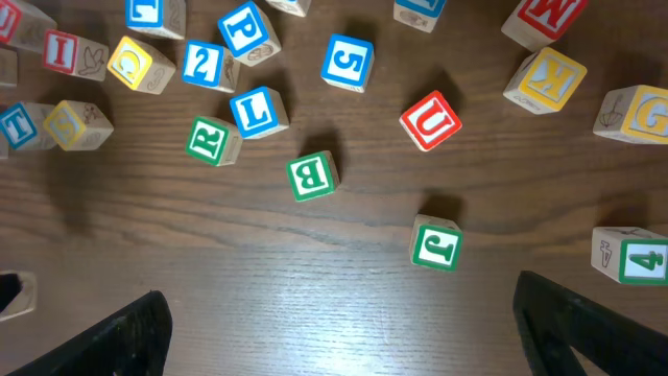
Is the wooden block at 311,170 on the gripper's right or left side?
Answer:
left
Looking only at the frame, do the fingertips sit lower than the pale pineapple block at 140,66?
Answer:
yep
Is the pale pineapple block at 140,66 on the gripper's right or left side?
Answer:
left
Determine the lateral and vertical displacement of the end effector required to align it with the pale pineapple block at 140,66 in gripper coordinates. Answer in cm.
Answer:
left: 14.3 cm, up: 4.8 cm
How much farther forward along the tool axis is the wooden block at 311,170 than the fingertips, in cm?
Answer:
15.3 cm
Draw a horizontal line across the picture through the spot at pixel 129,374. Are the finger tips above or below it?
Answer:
above
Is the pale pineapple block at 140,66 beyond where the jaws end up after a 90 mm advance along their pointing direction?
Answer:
yep
